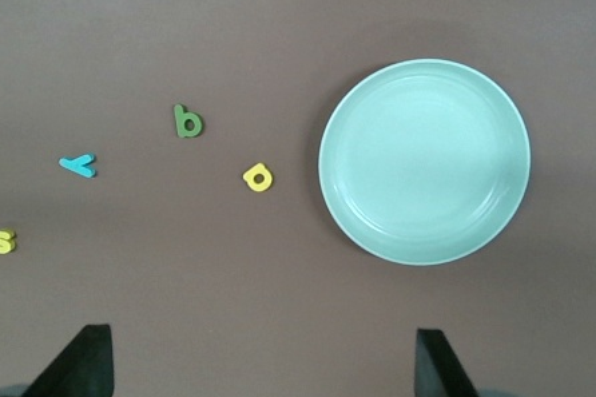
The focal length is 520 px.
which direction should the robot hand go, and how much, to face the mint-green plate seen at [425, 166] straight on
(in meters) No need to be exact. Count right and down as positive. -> (+0.13, -0.01)
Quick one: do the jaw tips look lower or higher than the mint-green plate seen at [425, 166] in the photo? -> lower
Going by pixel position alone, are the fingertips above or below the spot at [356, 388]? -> above
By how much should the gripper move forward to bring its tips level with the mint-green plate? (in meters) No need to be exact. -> 0.34
